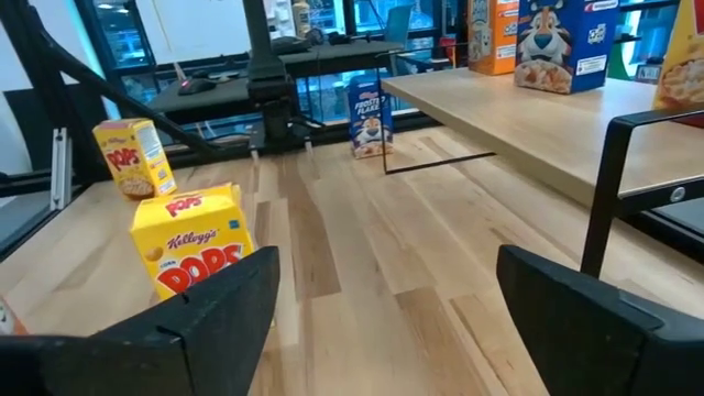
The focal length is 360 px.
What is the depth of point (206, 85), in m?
1.15
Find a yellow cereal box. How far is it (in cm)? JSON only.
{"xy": [191, 238], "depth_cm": 24.8}
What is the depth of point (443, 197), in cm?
48.6
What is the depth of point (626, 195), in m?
0.16
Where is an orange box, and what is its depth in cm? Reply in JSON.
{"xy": [482, 39], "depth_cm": 44.6}
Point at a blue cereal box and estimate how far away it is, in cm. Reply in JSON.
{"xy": [565, 26], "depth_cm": 30.3}
